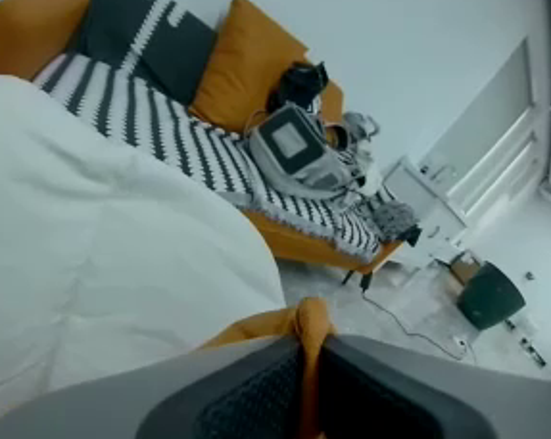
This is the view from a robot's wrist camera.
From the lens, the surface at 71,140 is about 21.0 cm away.
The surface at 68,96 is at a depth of 54.0 cm.
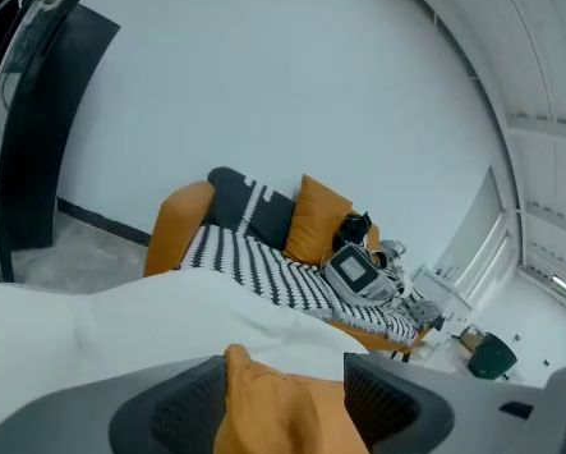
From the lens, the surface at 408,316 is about 112.2 cm away.
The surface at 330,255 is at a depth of 102.7 cm.
